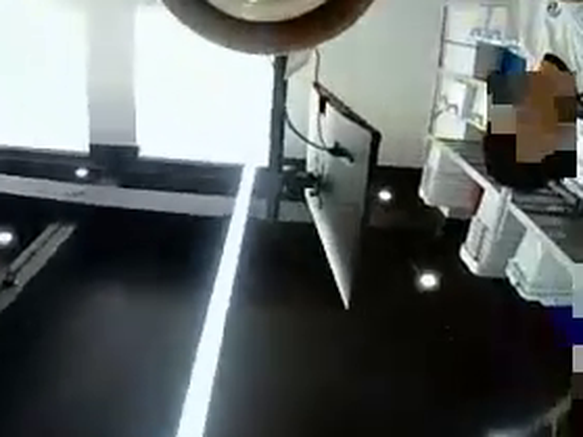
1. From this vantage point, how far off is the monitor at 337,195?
The range from the camera to the monitor at 337,195 is 87 cm.
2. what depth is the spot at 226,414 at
From the viewpoint of this photo, the spot at 226,414 is 227 cm away.
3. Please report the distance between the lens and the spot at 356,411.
The spot at 356,411 sits 240 cm from the camera.
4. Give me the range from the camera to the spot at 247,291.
The camera sees the spot at 247,291 at a depth of 329 cm.
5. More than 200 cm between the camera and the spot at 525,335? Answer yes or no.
Yes.
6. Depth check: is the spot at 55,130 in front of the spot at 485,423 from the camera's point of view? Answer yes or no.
No.
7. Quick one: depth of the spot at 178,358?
Measured from the camera, the spot at 178,358 is 267 cm away.
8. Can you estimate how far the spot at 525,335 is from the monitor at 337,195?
A straight line from the monitor at 337,195 to the spot at 525,335 would be 293 cm long.
